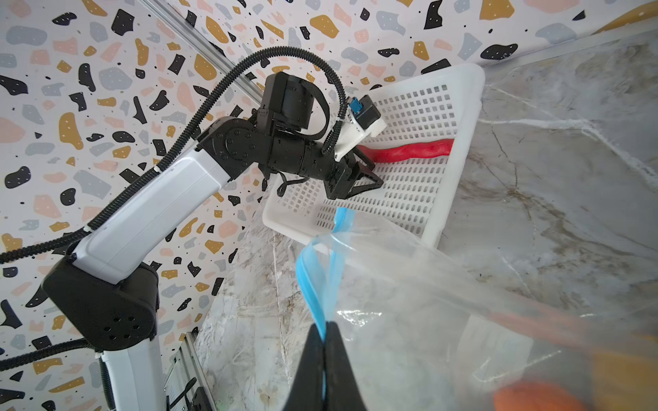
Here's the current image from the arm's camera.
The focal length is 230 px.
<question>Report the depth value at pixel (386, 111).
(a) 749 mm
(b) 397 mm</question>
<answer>b</answer>
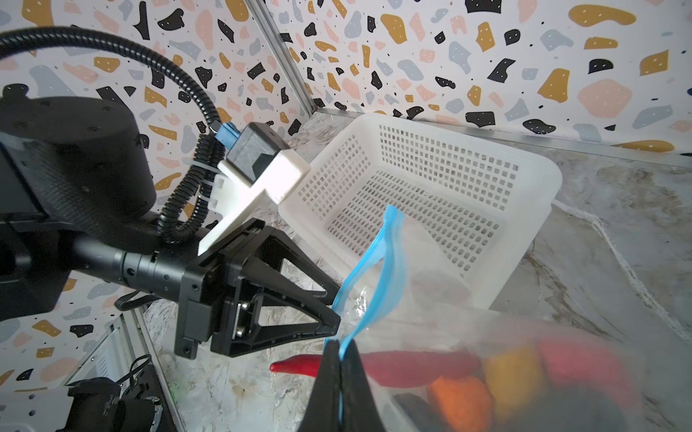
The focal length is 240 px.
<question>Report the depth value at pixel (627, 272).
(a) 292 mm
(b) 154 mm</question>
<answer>a</answer>
